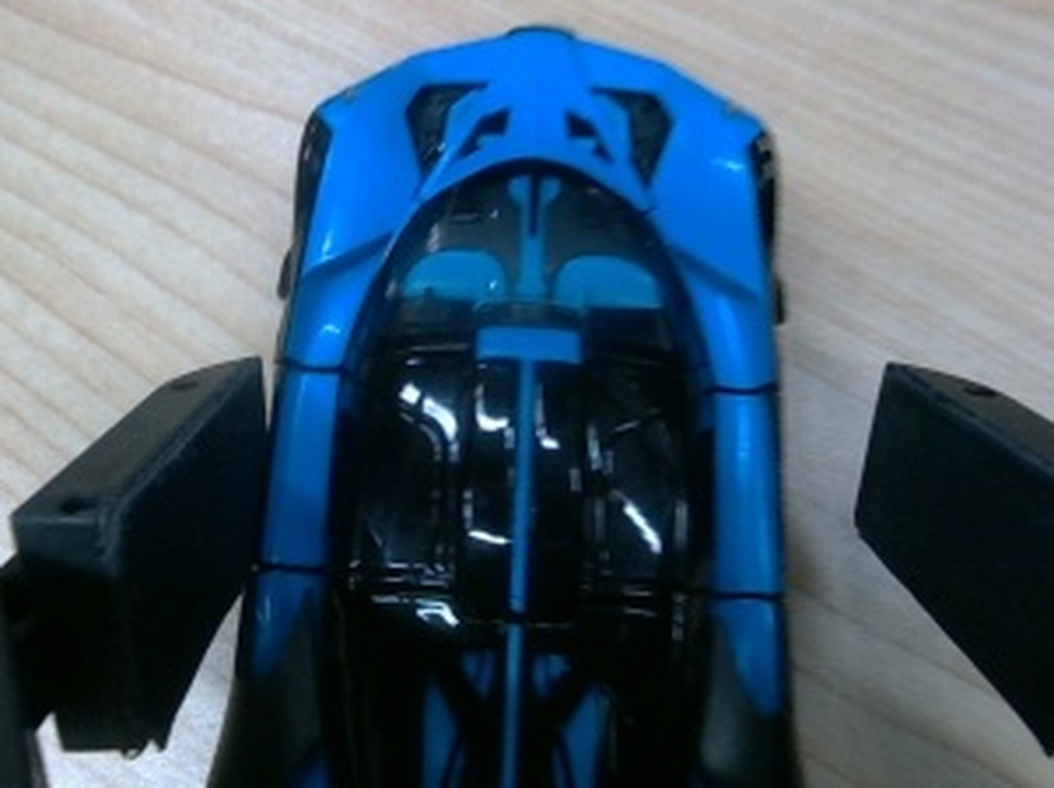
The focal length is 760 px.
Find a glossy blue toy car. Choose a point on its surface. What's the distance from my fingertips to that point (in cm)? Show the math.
Where the fingertips would meet: pixel (549, 411), depth ≈ 11.2 cm
Glossy blue toy car: pixel (512, 614), depth ≈ 7.1 cm
Ahead = object depth − fingertip depth = 7.1 − 11.2 = -4.1 cm
Right of the fingertips ≈ -0.7 cm
Down from the fingertips ≈ 1.7 cm
Straight-line distance = √(ahead² + right² + down²) = √((-4.1)² + (-0.7)² + 1.7²) = 4.5 cm
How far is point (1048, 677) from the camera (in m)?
0.067
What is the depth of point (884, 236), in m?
0.129
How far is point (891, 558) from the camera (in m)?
0.088
